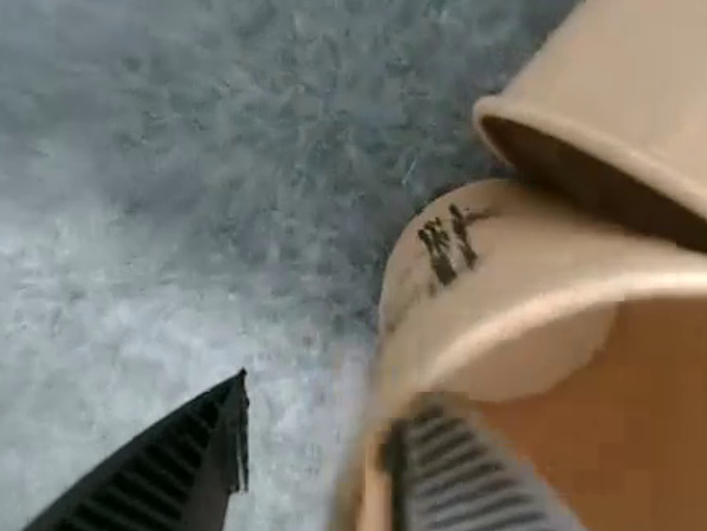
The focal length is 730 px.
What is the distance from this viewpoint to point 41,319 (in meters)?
0.163

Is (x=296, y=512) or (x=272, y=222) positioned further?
(x=296, y=512)

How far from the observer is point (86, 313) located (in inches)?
6.41

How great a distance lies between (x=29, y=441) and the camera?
173 millimetres

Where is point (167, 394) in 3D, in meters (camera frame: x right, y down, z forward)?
(-0.044, 0.031, 0.170)

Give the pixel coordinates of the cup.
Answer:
(675, 450)

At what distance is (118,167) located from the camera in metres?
0.152

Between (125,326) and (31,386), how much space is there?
0.029 m

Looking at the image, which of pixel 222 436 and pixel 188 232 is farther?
pixel 188 232

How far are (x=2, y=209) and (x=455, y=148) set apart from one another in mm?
99

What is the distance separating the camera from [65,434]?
173mm

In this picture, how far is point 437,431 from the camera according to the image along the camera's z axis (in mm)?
112

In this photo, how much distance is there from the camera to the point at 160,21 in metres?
0.145

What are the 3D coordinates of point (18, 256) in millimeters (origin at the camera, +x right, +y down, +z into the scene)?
(-75, -2, 158)

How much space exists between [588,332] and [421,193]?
0.157 ft

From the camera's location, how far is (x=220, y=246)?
158mm

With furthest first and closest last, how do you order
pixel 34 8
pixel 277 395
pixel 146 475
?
pixel 277 395
pixel 34 8
pixel 146 475
